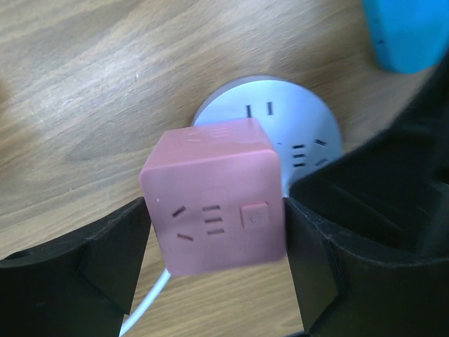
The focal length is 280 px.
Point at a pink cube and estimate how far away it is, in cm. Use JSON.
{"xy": [209, 177], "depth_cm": 11.3}
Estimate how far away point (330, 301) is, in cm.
8.1
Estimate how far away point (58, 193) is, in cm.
20.7
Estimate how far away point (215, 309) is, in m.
0.262
